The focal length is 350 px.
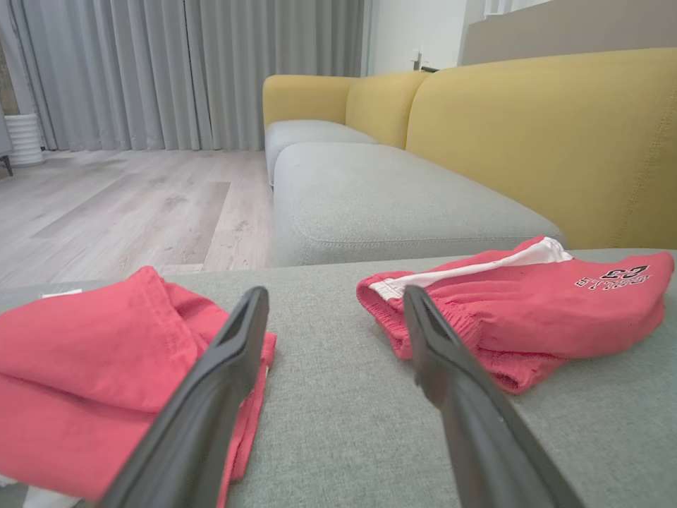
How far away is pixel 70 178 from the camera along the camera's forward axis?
7.274 ft

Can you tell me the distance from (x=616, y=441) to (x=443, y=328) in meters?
0.193

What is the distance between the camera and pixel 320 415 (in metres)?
0.201

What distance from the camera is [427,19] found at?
204.0cm

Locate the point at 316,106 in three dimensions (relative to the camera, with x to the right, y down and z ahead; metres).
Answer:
(-0.163, -1.128, 2.672)

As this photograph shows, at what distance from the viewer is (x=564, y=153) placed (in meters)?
0.767

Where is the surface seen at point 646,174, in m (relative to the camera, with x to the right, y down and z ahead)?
(0.562, -0.145, 0.621)

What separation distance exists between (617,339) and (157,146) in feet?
12.491

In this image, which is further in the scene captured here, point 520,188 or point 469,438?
point 520,188

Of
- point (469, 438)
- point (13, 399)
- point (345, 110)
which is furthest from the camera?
point (345, 110)

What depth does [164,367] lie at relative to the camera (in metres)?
0.198

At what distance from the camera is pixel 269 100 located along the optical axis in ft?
8.802

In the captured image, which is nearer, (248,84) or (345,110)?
(345,110)

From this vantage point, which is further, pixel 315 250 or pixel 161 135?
pixel 161 135

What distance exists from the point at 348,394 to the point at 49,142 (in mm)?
4108

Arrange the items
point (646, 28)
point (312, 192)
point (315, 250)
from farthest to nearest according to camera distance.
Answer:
point (646, 28)
point (312, 192)
point (315, 250)

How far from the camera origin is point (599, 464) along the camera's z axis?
0.580 ft

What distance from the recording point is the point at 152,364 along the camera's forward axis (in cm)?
19.7

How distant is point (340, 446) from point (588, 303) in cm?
21.6

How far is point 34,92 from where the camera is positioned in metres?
2.929

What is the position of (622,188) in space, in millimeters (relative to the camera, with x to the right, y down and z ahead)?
(541, -125, 652)

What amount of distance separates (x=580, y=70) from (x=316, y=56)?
10.024 ft

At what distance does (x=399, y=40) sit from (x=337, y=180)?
2.122 m
